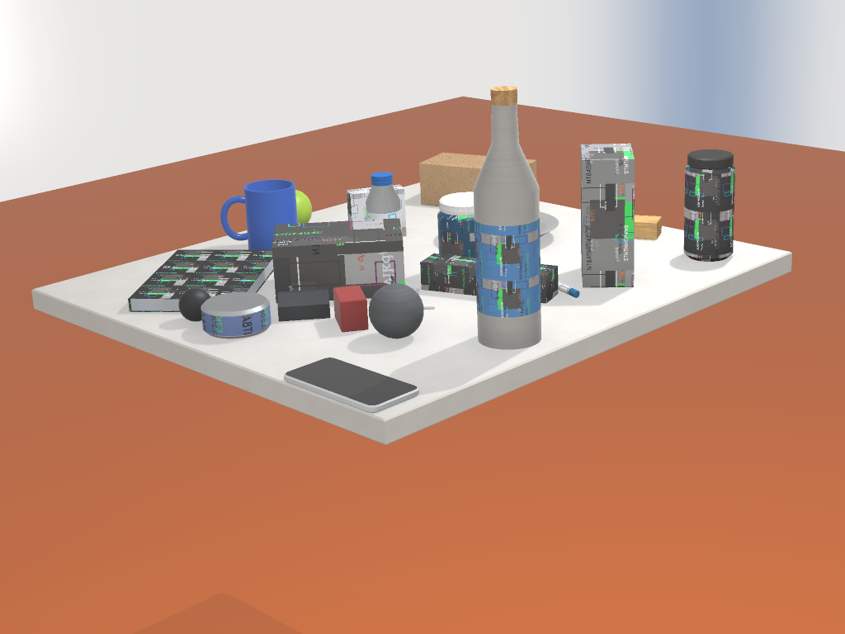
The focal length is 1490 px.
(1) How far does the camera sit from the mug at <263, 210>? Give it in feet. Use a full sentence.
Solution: The distance between the camera and the mug at <263, 210> comes out to 7.0 feet.
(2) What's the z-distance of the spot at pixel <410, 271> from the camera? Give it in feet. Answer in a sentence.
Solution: From the lens, the spot at pixel <410, 271> is about 6.7 feet away.
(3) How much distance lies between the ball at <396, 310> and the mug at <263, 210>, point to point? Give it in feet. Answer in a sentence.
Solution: The direct distance between the ball at <396, 310> and the mug at <263, 210> works out to 1.5 feet.
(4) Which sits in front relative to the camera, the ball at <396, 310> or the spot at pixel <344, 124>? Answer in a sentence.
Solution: Comparing how far the ball at <396, 310> and the spot at pixel <344, 124> are from the camera, the nearer is the ball at <396, 310>.
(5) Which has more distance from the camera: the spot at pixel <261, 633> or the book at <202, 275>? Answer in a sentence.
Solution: Of the book at <202, 275> and the spot at pixel <261, 633>, the more remote from the camera is the spot at pixel <261, 633>.
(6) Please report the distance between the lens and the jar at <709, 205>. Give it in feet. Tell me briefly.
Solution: The jar at <709, 205> is at a depth of 6.6 feet.
